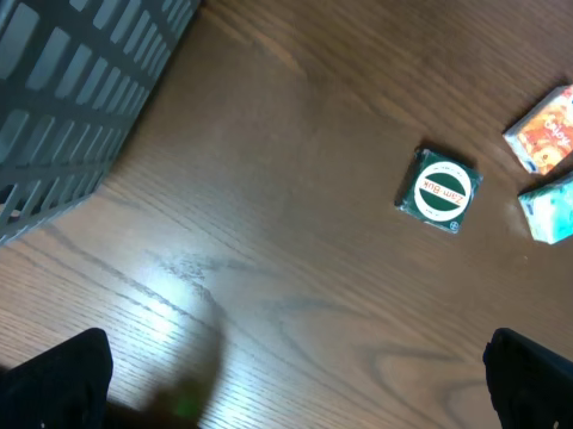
Operator: How much approach distance remains between the fingertips and the packet at pixel (567,206) (m)? Just the number.
Robot: 0.264
Operator: how to center the jaws on the grey basket at pixel (51,84)? left or right, up or down, how much
(in m) Just the number. Use signs: + is right and down.
Robot: [-0.108, -0.050]
Operator: side-to-side offset of the packet at pixel (567,206) from fingertips
(in m) Just the number. Count right as positive.
Robot: +0.260
Operator: In this wrist-cam shot, is the round label at pixel (442,186) on the left or the right side of the fingers?
Robot: right
Operator: how far in front of the tool tip is the grey basket at pixel (51,84), along the approach
(in m) Just the number.
Robot: 0.109
Operator: In the approach direction, what's the distance between the fingertips and the round label at pixel (442,186) (m)? Just the number.
Robot: 0.267
